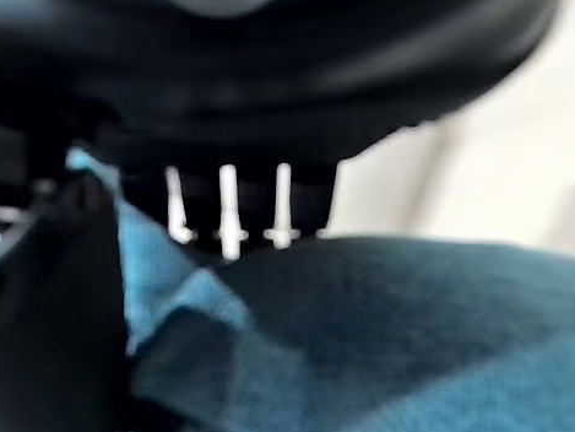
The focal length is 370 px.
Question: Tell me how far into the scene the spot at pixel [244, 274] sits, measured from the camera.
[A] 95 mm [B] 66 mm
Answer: A

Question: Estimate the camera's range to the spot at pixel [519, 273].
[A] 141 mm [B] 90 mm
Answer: B

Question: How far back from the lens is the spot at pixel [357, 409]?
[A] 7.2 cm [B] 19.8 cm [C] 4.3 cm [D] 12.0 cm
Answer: A

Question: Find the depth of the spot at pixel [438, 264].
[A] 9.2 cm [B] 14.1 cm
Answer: A

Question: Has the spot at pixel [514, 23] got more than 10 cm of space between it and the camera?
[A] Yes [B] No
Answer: B

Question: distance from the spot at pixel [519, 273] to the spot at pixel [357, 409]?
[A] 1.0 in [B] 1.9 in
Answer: B

